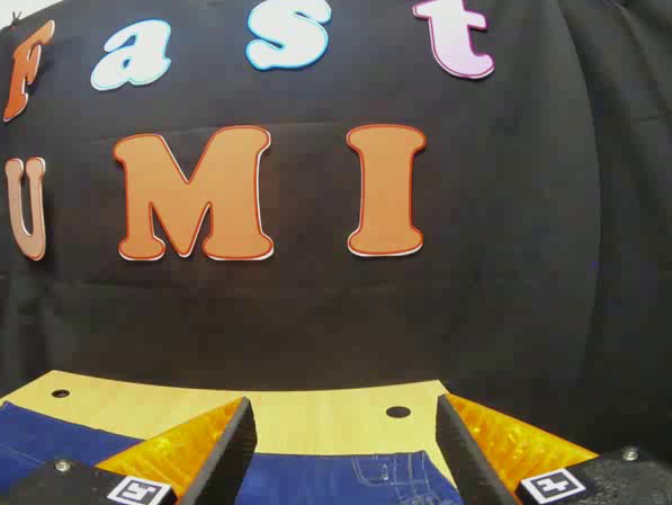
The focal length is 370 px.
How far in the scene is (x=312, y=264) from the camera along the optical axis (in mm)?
762

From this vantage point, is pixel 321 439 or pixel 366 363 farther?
pixel 366 363

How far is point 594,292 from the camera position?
0.649m

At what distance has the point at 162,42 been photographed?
733 mm

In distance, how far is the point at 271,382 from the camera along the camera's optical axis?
0.793 m

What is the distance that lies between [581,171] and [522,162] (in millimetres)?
144

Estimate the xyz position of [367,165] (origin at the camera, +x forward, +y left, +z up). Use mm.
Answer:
(738, -67, 208)

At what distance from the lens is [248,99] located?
740 millimetres

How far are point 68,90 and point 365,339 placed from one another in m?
1.060

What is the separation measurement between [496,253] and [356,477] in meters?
0.594

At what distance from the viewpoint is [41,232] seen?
0.672 m

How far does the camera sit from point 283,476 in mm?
457

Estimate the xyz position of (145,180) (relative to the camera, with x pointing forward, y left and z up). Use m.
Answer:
(0.728, 0.433, 0.182)

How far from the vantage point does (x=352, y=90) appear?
74.1 cm

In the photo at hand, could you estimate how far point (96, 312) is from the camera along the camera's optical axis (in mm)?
750

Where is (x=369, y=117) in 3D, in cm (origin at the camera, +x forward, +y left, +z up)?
(74.2, -7.5, 33.5)

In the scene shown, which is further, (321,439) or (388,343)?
(388,343)

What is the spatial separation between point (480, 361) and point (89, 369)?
1001mm

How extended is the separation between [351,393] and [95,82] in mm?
1100

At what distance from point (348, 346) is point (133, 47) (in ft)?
3.439
